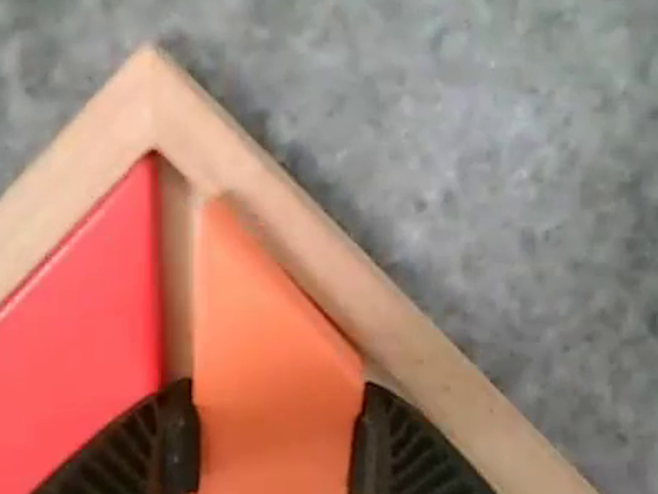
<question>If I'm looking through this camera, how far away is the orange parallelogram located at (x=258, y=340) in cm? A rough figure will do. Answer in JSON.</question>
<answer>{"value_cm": 11}</answer>
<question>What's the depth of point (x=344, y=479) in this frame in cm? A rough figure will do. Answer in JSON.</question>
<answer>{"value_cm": 12}</answer>
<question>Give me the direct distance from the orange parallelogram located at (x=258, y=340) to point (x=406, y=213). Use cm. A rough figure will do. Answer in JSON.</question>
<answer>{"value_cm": 3}</answer>
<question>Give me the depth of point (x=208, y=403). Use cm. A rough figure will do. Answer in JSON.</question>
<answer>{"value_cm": 12}</answer>
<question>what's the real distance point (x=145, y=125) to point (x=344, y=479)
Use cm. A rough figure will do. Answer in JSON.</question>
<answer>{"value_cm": 6}</answer>
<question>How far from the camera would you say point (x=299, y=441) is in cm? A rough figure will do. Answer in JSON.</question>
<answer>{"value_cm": 12}</answer>
